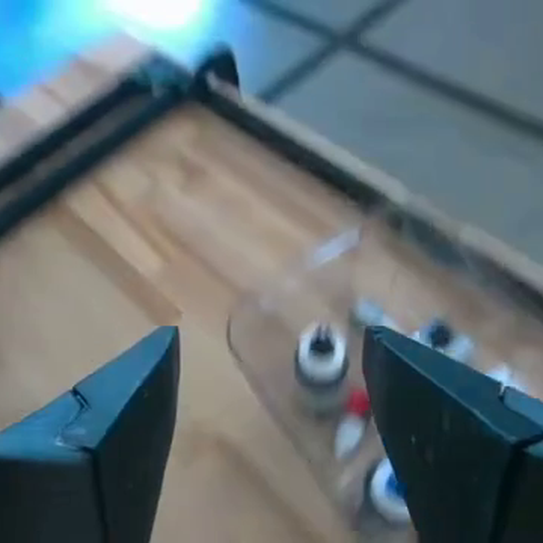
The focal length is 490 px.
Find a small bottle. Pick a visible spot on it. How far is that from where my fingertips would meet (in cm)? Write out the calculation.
Where the fingertips would meet: pixel (284, 354), depth ≈ 10.9 cm
Small bottle: pixel (320, 353), depth ≈ 29.3 cm
Forward = object depth - fingertip depth = 29.3 - 10.9 = 18.4 cm
Right of the fingertips ≈ 3.9 cm
Down from the fingertips ≈ 3.1 cm
Straight-line distance = √(forward² + right² + down²) = √(18.4² + 3.9² + 3.1²) = 19.1 cm
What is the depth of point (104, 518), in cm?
6.2
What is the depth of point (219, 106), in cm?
54.6
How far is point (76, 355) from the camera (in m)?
0.420
